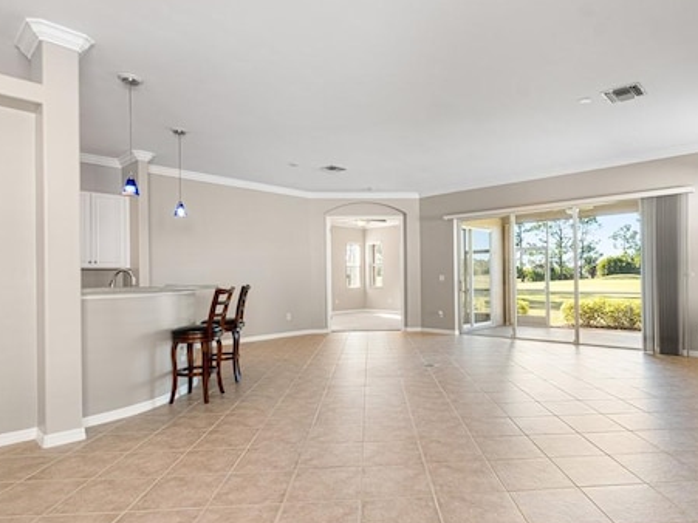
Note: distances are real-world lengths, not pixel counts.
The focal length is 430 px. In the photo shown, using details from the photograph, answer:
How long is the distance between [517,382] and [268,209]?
557 centimetres

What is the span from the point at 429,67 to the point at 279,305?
18.7 feet

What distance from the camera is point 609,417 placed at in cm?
323

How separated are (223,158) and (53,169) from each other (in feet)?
11.1

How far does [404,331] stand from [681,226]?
5.11m

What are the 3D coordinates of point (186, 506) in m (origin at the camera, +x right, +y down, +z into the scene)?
(-0.81, 1.24, 2.26)

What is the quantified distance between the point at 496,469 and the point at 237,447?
1.72 metres

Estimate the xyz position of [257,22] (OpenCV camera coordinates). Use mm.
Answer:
(-601, -1628, 3113)

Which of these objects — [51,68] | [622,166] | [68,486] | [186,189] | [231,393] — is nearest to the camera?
[68,486]

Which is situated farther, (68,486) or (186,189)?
(186,189)

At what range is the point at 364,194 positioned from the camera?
8.79 metres

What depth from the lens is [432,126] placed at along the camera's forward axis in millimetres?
4969

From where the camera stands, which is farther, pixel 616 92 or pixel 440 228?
pixel 440 228

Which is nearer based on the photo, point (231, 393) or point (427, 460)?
point (427, 460)

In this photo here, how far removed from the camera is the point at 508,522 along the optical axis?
190cm

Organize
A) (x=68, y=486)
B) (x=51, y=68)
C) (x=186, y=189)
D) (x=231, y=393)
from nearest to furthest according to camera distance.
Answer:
(x=68, y=486)
(x=51, y=68)
(x=231, y=393)
(x=186, y=189)

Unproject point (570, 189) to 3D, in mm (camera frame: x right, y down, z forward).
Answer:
(3564, -1152, 6631)

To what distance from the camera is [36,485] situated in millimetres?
2626

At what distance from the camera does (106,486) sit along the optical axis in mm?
2551

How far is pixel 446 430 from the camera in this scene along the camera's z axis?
3.11 m

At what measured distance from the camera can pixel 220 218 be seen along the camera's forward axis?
7665 mm

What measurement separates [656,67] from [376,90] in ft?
7.88

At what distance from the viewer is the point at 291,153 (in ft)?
20.4
